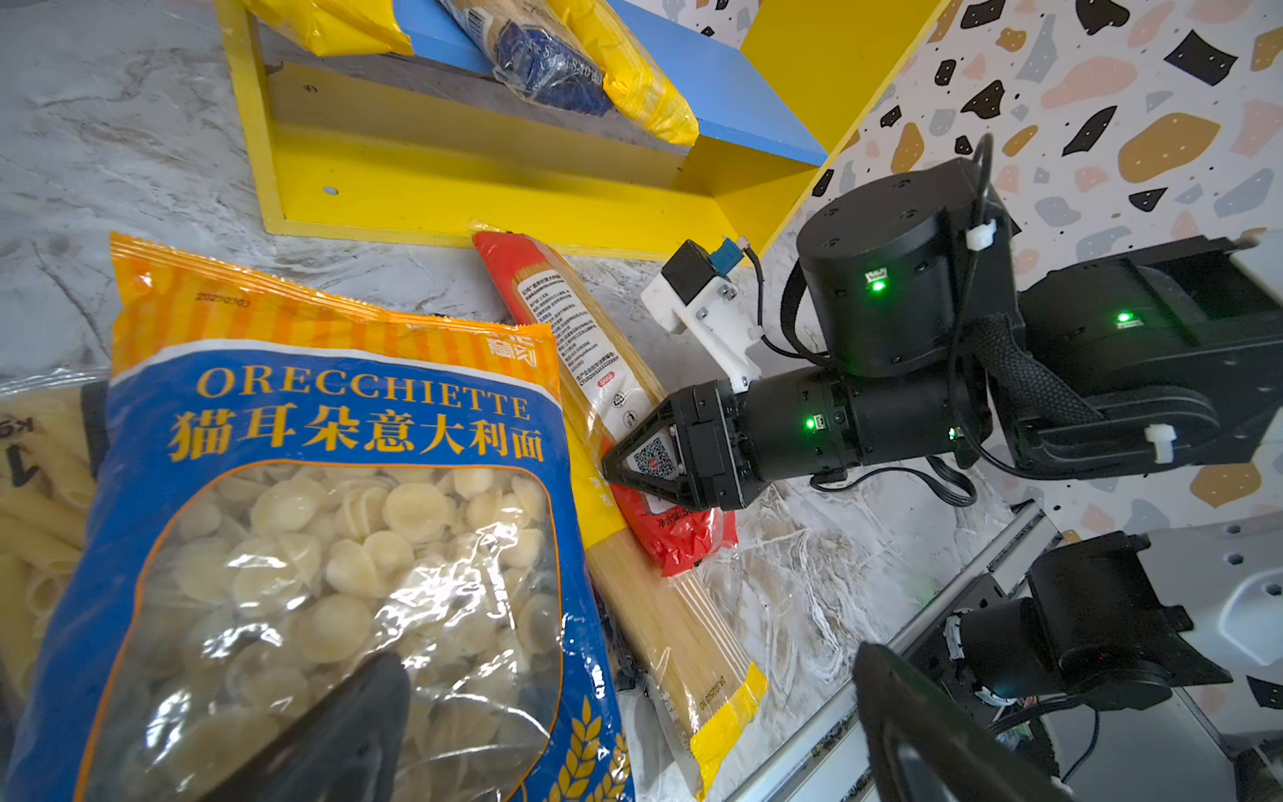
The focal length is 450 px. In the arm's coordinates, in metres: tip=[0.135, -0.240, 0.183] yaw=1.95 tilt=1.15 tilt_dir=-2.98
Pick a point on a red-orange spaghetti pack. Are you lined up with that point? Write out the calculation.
Red-orange spaghetti pack: pixel (612, 391)
Where the gripper would land if lowered straight down: (519, 726)
Gap right in the picture ≈ 0.047 m
Gap up in the picture ≈ 0.186 m
Picture right, in the arm's axes = (cos(yaw), sin(yaw)) = (cos(1.95), sin(1.95)) = (-0.370, 0.929)
Picture up, in the arm's axes = (-sin(yaw), cos(yaw)) = (-0.929, -0.370)
Move = gap right × picture right + gap up × picture up = 0.047 × (-0.370, 0.929) + 0.186 × (-0.929, -0.370) = (-0.190, -0.025) m
New position = tip + move = (0.135, -0.240) + (-0.190, -0.025) = (-0.055, -0.265) m
Distance to move = √((-0.190)² + (-0.025)²) = 0.192 m
Lined up (within 0.02 m)? 0.192 ≥ 0.02, so no
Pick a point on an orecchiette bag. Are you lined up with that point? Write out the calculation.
Orecchiette bag: pixel (331, 513)
Where the gripper would land if lowered straight down: (519, 726)
Gap right in the picture ≈ -0.076 m
Gap up in the picture ≈ 0.055 m
Picture right, in the arm's axes = (cos(yaw), sin(yaw)) = (cos(1.95), sin(1.95)) = (-0.370, 0.929)
Picture up, in the arm's axes = (-sin(yaw), cos(yaw)) = (-0.929, -0.370)
Move = gap right × picture right + gap up × picture up = -0.076 × (-0.370, 0.929) + 0.055 × (-0.929, -0.370) = (-0.023, -0.091) m
New position = tip + move = (0.135, -0.240) + (-0.023, -0.091) = (0.112, -0.331) m
Distance to move = √((-0.023)² + (-0.091)²) = 0.094 m
Lined up (within 0.02 m)? 0.094 ≥ 0.02, so no
